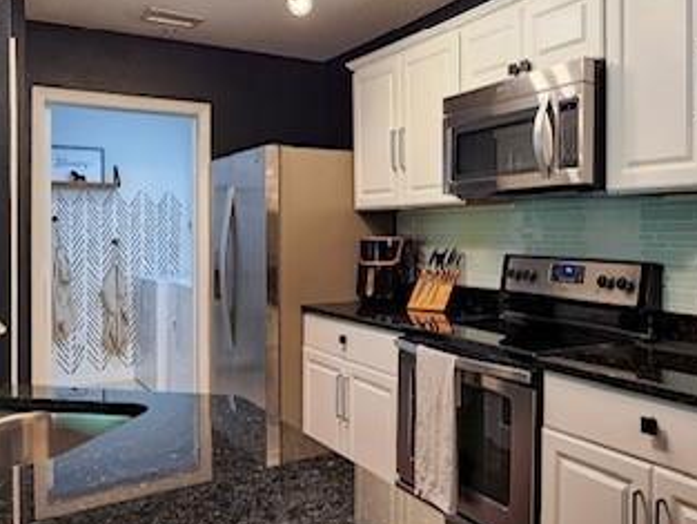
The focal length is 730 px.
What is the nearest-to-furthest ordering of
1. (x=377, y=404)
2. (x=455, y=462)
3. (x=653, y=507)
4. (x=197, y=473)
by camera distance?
1. (x=197, y=473)
2. (x=653, y=507)
3. (x=455, y=462)
4. (x=377, y=404)

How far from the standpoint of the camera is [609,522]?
188 centimetres

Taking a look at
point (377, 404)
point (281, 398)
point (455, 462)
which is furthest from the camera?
point (281, 398)

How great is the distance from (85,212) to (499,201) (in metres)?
3.73

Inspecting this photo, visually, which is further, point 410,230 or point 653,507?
point 410,230

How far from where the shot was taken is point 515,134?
2.60 m

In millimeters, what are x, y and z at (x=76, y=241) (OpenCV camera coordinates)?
(-2166, -160, 5620)

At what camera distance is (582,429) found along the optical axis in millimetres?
1957

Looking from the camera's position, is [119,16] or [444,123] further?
[119,16]

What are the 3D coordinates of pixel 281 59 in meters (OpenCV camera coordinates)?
(-0.40, -1.18, 4.27)

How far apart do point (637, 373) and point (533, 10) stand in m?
1.32

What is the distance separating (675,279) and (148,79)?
272cm

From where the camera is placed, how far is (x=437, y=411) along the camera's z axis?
8.01ft

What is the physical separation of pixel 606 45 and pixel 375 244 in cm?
148

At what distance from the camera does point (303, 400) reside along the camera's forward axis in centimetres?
349

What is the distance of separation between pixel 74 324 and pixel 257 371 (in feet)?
8.96

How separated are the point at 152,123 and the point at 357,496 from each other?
5.47m

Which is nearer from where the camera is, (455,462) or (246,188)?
(455,462)

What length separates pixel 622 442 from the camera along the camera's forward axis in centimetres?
185

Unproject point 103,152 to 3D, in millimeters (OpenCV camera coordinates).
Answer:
(-1991, -884, 5762)

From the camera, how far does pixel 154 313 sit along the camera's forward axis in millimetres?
5100

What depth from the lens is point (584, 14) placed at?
2.38 metres

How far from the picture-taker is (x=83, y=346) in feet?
18.7
